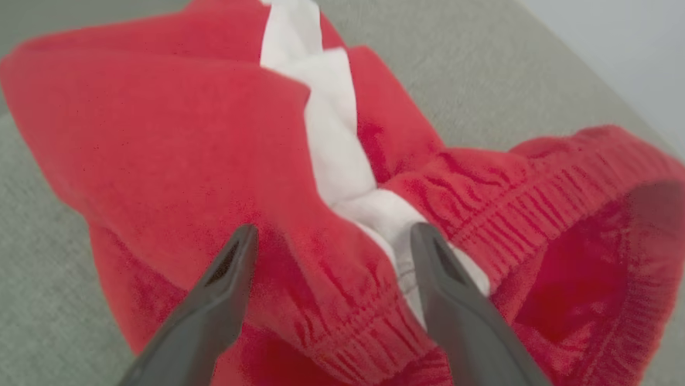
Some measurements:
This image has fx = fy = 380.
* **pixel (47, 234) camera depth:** 14 cm
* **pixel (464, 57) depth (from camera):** 28 cm
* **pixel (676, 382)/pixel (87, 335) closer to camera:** pixel (87, 335)
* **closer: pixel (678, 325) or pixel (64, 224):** pixel (64, 224)
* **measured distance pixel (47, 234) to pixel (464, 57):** 27 cm
